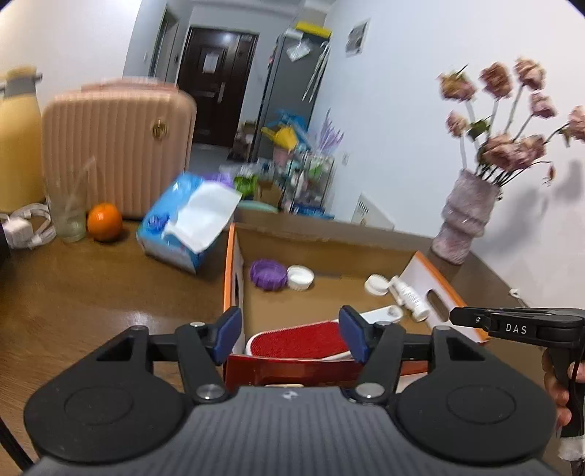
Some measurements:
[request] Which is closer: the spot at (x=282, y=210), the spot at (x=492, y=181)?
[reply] the spot at (x=492, y=181)
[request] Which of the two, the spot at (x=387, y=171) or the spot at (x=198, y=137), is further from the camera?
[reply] the spot at (x=198, y=137)
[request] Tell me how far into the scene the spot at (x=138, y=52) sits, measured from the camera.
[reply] ~6.4 feet
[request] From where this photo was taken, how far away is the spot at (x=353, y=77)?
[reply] ~6.1 feet
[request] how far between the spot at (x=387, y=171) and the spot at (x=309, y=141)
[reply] ~3.7 feet
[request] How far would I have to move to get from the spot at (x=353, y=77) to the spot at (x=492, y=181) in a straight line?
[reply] ~5.8 feet
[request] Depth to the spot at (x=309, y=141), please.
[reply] ~7.6 feet
